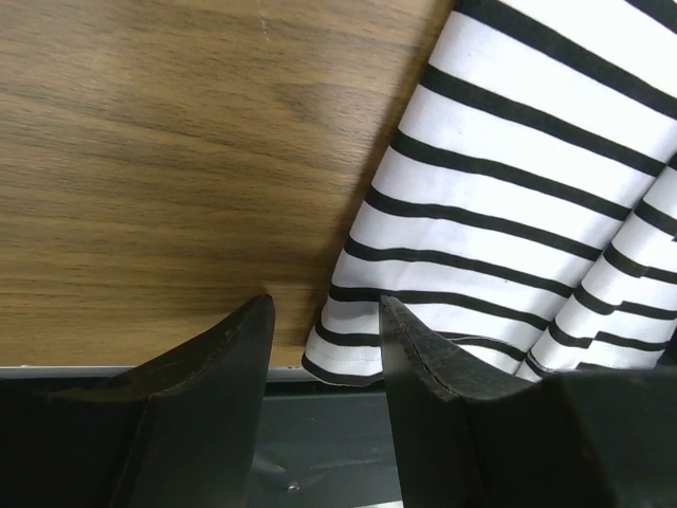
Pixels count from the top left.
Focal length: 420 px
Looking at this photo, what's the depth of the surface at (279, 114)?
11.2 cm
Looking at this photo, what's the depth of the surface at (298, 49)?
10.3 cm
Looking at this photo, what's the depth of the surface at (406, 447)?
9.5 cm
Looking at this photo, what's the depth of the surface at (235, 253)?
13.5 cm
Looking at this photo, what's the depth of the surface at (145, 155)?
10.9 cm
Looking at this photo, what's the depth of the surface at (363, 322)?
15.6 cm
